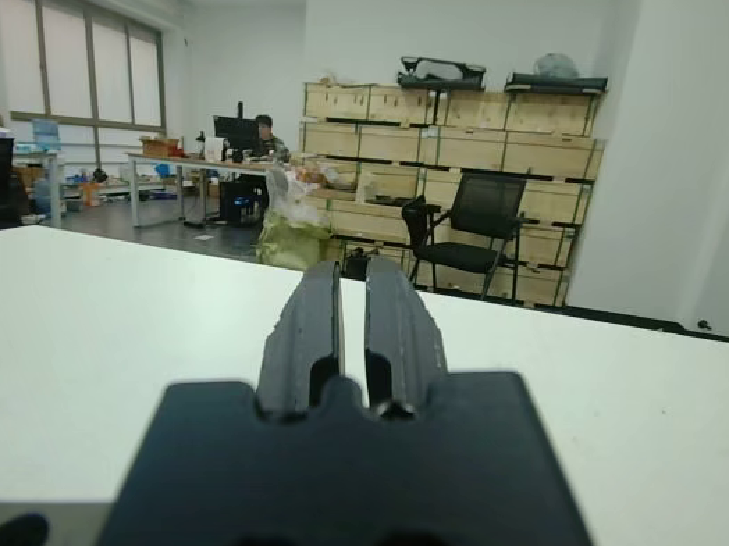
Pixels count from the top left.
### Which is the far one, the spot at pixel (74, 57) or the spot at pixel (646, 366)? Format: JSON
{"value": "spot at pixel (74, 57)"}

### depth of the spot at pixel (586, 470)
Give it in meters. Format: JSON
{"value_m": 0.29}

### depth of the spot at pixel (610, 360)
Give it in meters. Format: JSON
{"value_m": 0.46}

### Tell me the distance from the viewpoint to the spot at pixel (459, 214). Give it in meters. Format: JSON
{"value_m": 2.49}

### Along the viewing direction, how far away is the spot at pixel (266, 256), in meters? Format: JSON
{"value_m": 2.55}

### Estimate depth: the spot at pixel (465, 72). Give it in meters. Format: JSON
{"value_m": 2.58}

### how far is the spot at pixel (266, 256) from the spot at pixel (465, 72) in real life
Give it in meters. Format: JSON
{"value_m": 1.67}

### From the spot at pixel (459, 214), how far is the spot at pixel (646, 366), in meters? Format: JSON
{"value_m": 2.10}

